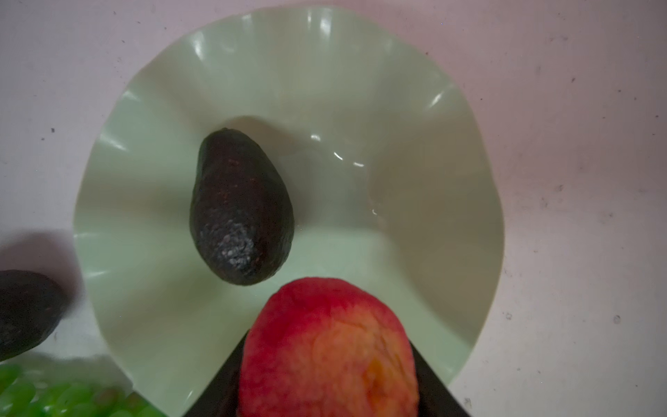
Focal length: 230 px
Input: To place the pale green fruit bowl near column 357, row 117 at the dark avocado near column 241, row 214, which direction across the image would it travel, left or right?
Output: left
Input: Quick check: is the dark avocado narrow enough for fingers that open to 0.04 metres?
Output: no
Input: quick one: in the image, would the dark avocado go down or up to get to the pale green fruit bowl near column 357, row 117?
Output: up
